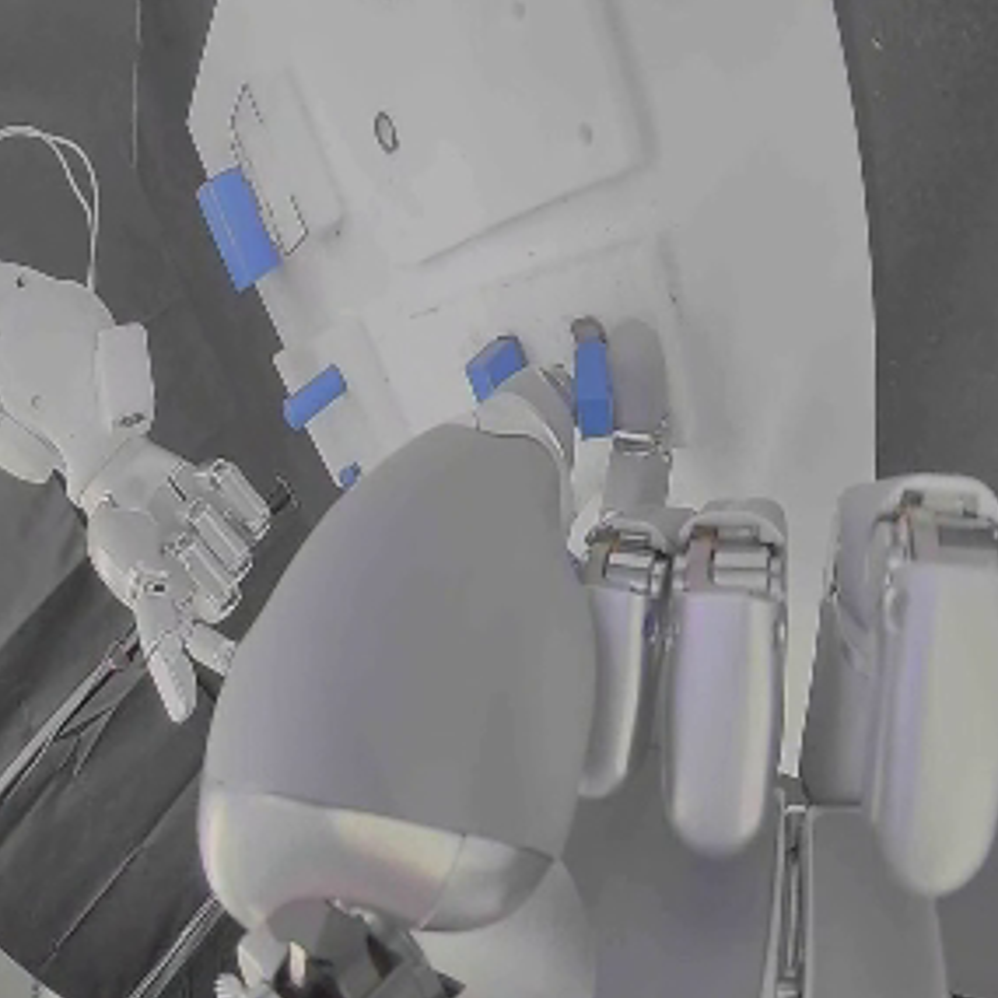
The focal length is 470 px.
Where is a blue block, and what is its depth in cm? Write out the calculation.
Position in the image: (250, 253)
Edges: (216, 175), (261, 278)
Span in pixels = sqrt((261 - 216)^2 + (278 - 175)^2) = 112 px
Physical span ≈ 6.0 cm
Depth = focal length * physical span / span in pixels = 470 * 6.0 / 112 = 25.2 cm
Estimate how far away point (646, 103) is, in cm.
10.0
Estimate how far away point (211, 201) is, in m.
0.235
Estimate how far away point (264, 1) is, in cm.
16.5
